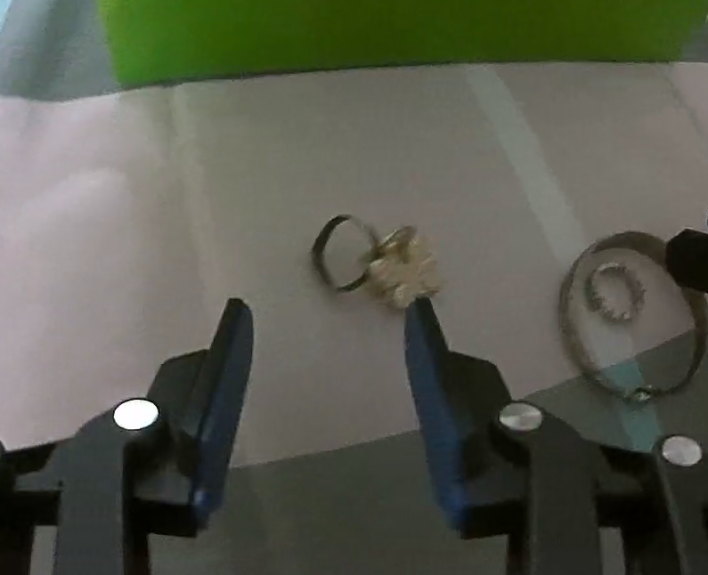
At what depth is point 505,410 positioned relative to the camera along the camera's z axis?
8.3 cm

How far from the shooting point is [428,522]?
13.3 cm

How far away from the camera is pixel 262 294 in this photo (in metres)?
0.15

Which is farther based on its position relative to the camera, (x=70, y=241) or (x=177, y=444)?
(x=70, y=241)

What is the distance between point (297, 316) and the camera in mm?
151

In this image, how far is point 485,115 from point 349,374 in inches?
4.43

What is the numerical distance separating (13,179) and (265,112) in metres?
0.09

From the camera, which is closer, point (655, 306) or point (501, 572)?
point (501, 572)

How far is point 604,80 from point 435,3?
0.10 metres

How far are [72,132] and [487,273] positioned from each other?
0.14m

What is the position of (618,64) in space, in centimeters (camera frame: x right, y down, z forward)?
(13.0, -10.1, 22.6)

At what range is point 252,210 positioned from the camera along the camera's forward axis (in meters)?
0.16

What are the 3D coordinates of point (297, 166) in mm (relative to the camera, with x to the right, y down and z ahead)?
(-18, -39, 173)

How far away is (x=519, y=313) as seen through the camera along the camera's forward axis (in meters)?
0.16

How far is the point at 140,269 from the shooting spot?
14.8 centimetres

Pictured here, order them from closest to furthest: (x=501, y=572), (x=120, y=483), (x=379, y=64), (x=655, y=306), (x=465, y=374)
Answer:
(x=120, y=483) < (x=465, y=374) < (x=501, y=572) < (x=655, y=306) < (x=379, y=64)

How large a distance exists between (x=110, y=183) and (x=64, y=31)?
8.4 centimetres

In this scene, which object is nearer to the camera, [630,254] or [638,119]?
[630,254]

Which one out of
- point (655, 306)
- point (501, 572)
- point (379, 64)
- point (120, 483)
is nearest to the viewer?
point (120, 483)

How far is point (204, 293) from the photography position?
0.15 metres

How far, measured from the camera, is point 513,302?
0.537 ft

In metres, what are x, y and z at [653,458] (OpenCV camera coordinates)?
(0.044, 0.028, 0.071)

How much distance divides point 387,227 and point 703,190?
0.14 metres
